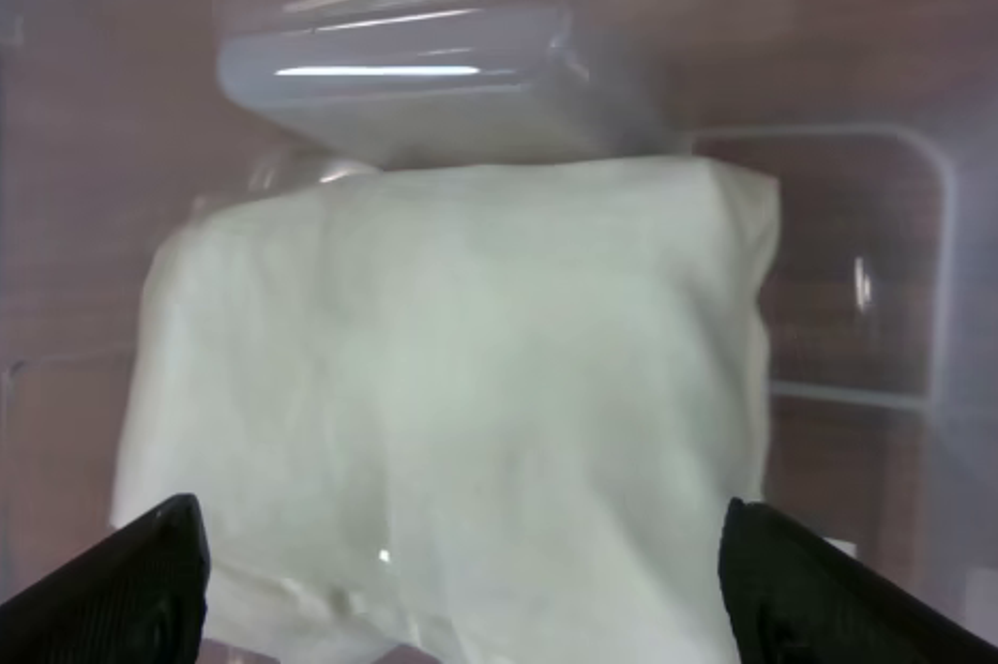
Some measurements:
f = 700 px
Is the smooth white garment at pixel (450, 395) found to the left or right of the container at pixel (894, 46) in this wrist-cam image? left
Taking the container at pixel (894, 46) as the starting point, is the smooth white garment at pixel (450, 395) up or down in the frame? down
